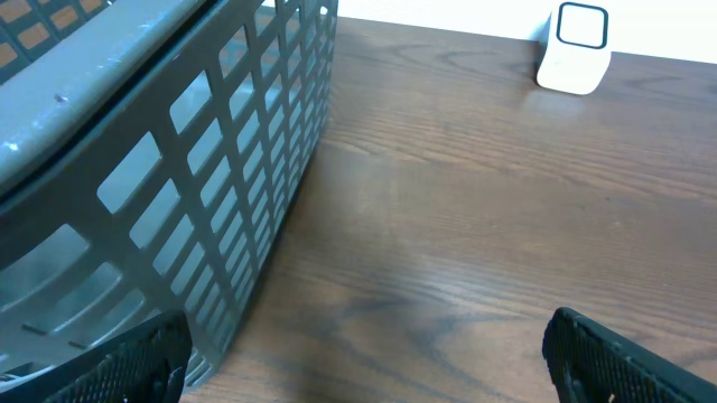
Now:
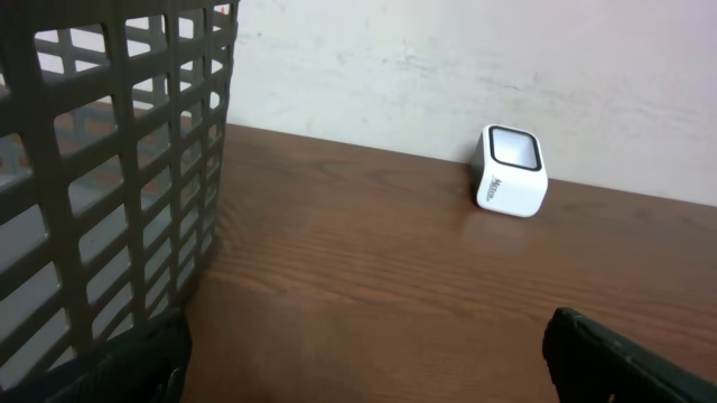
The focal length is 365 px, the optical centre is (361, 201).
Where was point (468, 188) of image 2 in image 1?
[532, 67]
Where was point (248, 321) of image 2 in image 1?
[352, 172]
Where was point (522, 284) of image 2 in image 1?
[563, 152]
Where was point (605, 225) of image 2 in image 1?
[667, 100]
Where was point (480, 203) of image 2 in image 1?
[539, 82]
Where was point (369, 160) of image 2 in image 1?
[440, 42]
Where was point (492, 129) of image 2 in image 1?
[563, 6]
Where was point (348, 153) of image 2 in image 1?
[422, 37]
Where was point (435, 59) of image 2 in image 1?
out of view
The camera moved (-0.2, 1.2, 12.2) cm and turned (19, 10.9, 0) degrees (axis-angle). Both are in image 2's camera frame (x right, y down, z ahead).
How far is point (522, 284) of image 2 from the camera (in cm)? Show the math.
Match in image 1: (563, 152)
Lens distortion: small
Without the rotation = (563, 152) rotated by (-19, -10.9, 0) degrees = (481, 274)
Parallax in x = 481 - 522 = -41 px
Pixels from centre = 481 - 361 = 120 px
Depth = (focal length · move right - pixels from centre · move ahead) / parallax = (365 · (-0.2) - 120 · 12.2) / (-41) = (-73 - 1464) / (-41) = -1537 / (-41) = 37.5 cm
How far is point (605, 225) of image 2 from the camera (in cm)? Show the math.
Match in image 1: (667, 100)
Lens distortion: small
Without the rotation = (667, 100) rotated by (-19, -10.9, 0) degrees = (557, 228)
Parallax in x = 557 - 605 = -48 px
Pixels from centre = 557 - 361 = 196 px
Depth = (focal length · move right - pixels from centre · move ahead) / parallax = (365 · (-0.2) - 196 · 12.2) / (-48) = (-73 - 2391.2) / (-48) = -2464.2 / (-48) = 51.3 cm
